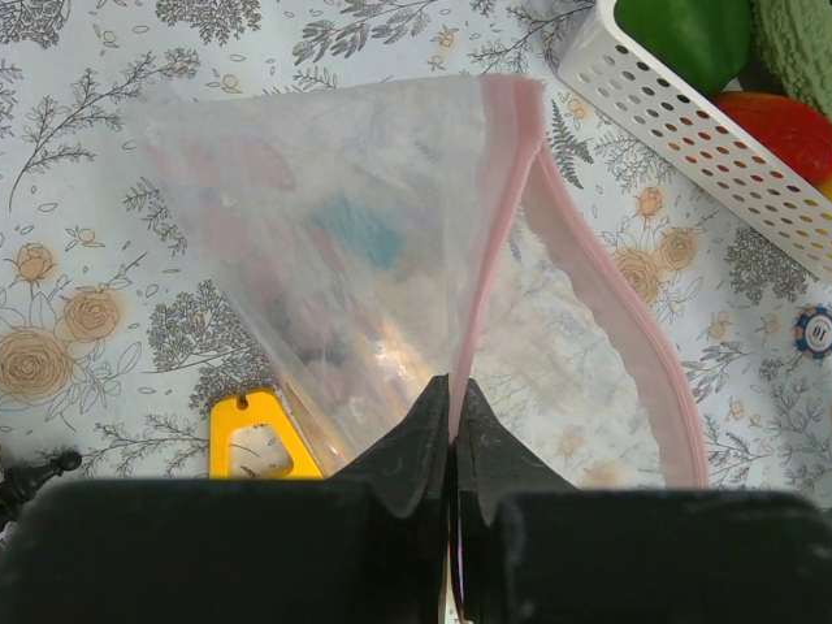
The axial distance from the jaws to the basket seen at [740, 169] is 20.9 centimeters.
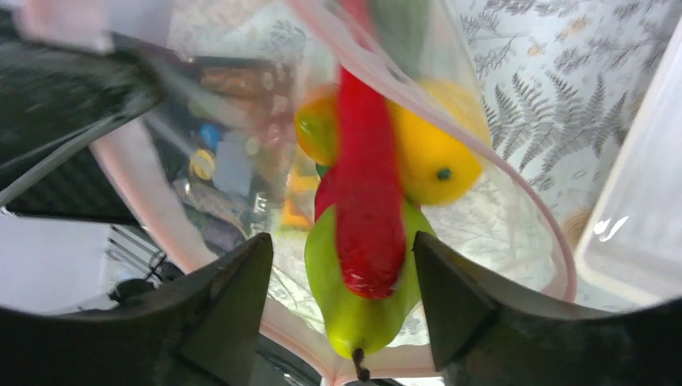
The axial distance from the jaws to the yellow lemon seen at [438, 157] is 3.3 centimeters.
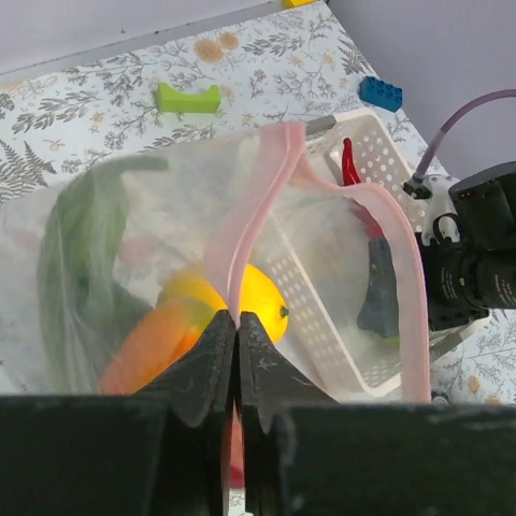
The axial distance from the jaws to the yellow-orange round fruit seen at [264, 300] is 2.7 centimeters.
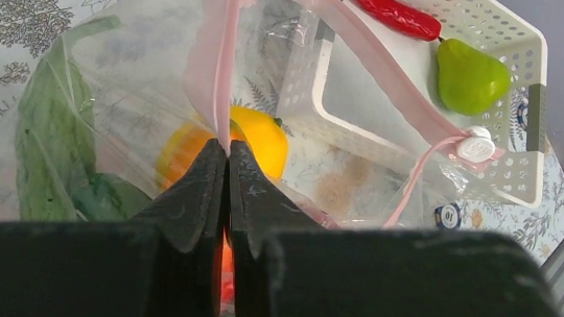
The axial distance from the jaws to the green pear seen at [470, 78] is 25.4 centimeters.
